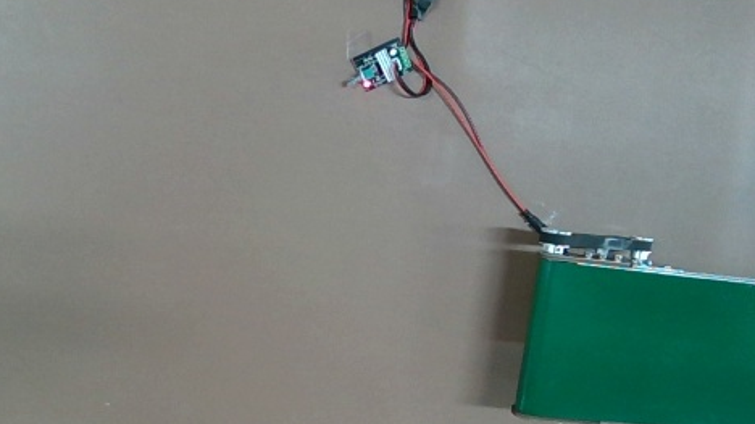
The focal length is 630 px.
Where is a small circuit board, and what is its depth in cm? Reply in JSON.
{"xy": [381, 63], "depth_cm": 59.6}
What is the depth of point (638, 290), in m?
0.576
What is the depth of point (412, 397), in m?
0.651
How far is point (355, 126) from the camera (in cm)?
61.4
